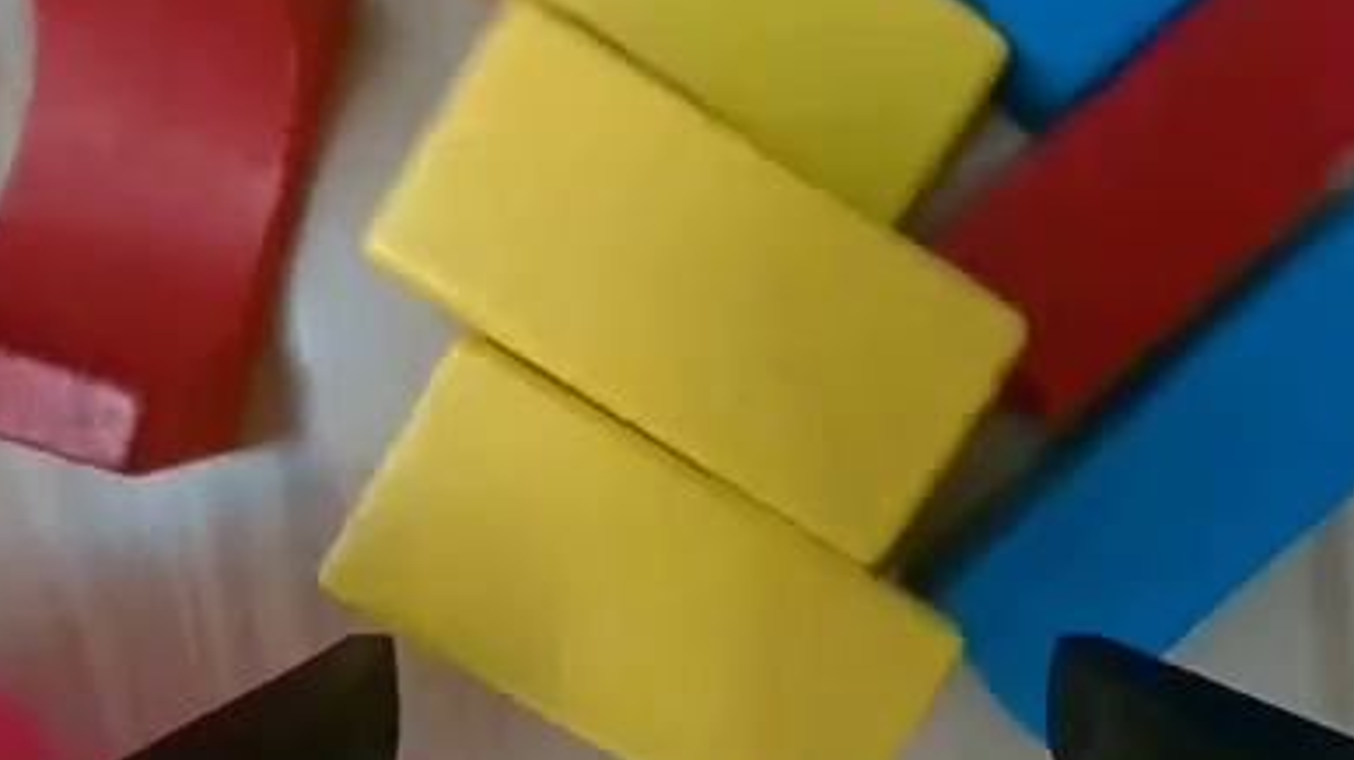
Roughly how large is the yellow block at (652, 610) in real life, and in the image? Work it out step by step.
Real size ≈ 5.9 cm
Endpoints: (390, 458), (899, 753)
Size in pixels = √((899 - 390)² + (753 - 458)²) = 588 px
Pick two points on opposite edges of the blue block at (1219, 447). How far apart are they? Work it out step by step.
Real size ≈ 2.6 cm
Endpoints: (1156, 376), (1299, 535)
Size in pixels = √((1299 - 1156)² + (535 - 376)²) = 214 px
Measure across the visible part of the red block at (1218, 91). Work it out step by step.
Real size ≈ 2.6 cm
Endpoints: (1166, 32), (1315, 200)
Size in pixels = √((1315 - 1166)² + (200 - 32)²) = 225 px
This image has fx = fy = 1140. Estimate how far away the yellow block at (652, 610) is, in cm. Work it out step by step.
Distance from the camera = focal length × real size / size in pixels = 1140 × 5.9 / 588 = 11.4 cm
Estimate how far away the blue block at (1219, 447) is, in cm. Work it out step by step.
Distance from the camera = focal length × real size / size in pixels = 1140 × 2.6 / 214 = 13.9 cm
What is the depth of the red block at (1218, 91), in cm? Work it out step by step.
Distance from the camera = focal length × real size / size in pixels = 1140 × 2.6 / 225 = 13.2 cm
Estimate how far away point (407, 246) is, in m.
0.11
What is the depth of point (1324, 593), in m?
0.15
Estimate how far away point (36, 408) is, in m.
0.11
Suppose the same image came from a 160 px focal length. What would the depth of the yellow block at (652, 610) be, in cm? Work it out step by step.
Distance from the camera = focal length × real size / size in pixels = 160 × 5.9 / 588 = 1.6 cm
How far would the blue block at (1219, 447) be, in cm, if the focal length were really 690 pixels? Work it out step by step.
Distance from the camera = focal length × real size / size in pixels = 690 × 2.6 / 214 = 8.4 cm
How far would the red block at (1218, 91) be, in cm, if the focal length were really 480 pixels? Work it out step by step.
Distance from the camera = focal length × real size / size in pixels = 480 × 2.6 / 225 = 5.5 cm
